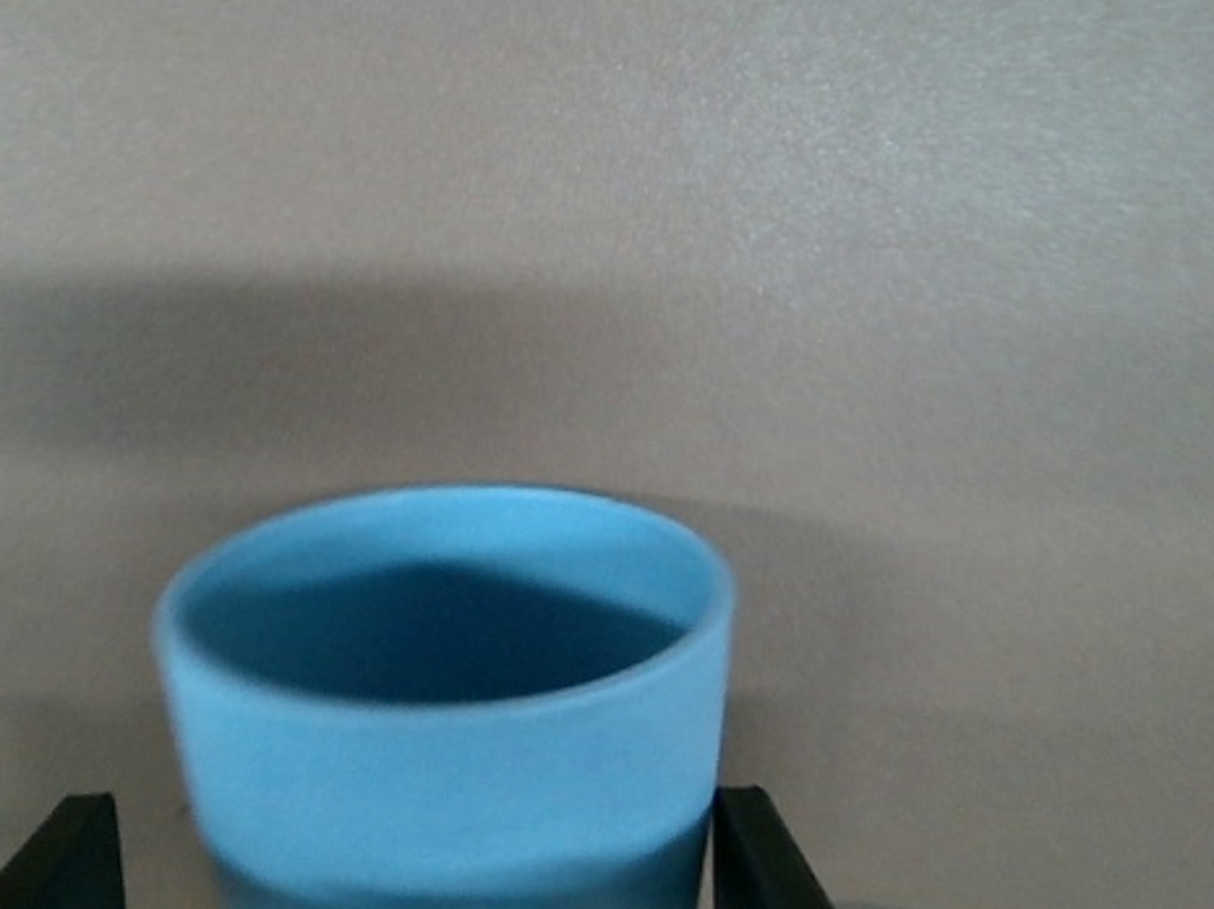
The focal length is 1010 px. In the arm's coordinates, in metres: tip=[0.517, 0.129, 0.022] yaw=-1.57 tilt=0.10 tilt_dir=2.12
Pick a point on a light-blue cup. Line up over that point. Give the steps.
Light-blue cup: pixel (455, 876)
Where the gripper would land: (420, 818)
Offset right in the image ≈ 0.011 m
Offset up in the image ≈ 0.018 m (measured parallel to the ground, though from here the point appears below the landing spot)
Image right, in the arm's axes = (cos(yaw), sin(yaw)) = (cos(-1.57), sin(-1.57)) = (0.001, -1.000)
Image up, in the arm's axes = (-sin(yaw), cos(yaw)) = (1.000, 0.001)
Move = offset right × image right + offset up × image up = 0.011 × (0.001, -1.000) + 0.018 × (1.000, 0.001) = (0.018, -0.011) m
Target = tip + move = (0.517, 0.129) + (0.018, -0.011) = (0.535, 0.118) m
Length of the move = √(0.018² + (-0.011)²) = 0.021 m
Lined up to begin with (within 0.02 m)? 0.021 ≥ 0.02, so no
